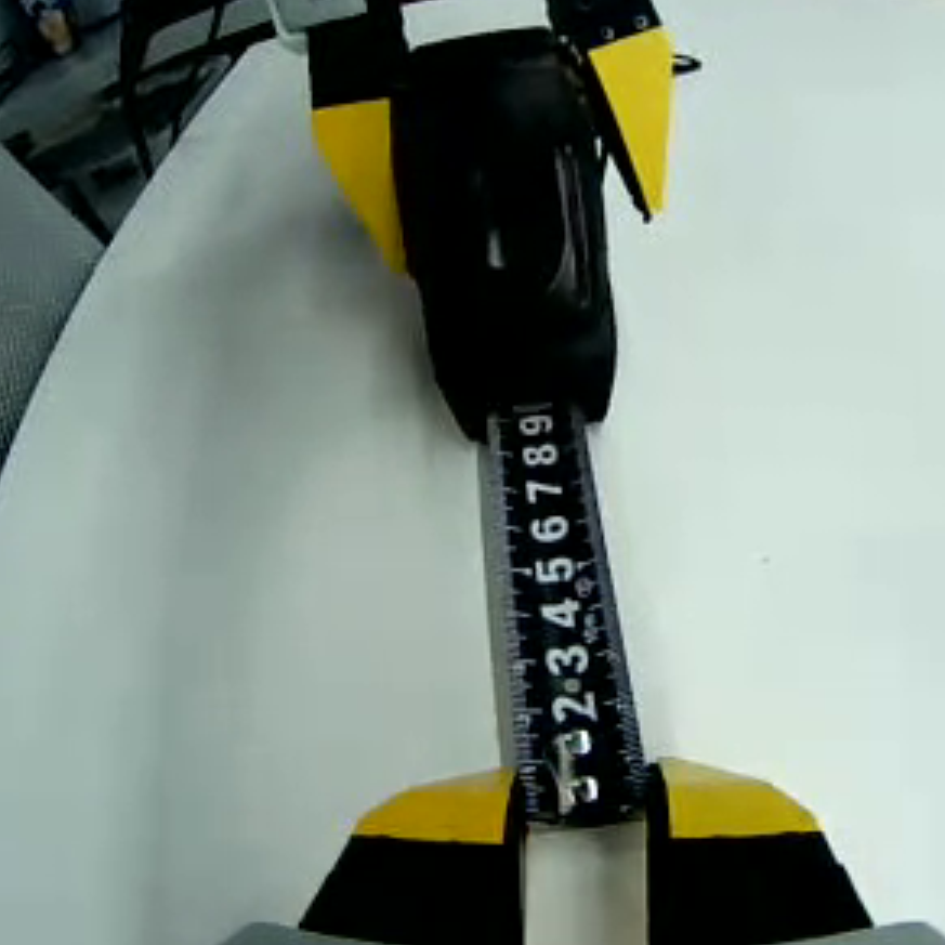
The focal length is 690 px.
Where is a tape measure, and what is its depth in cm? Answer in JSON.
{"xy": [573, 719], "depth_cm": 12.1}
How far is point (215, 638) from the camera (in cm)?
14.7
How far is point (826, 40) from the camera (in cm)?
33.9
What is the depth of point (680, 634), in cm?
14.1
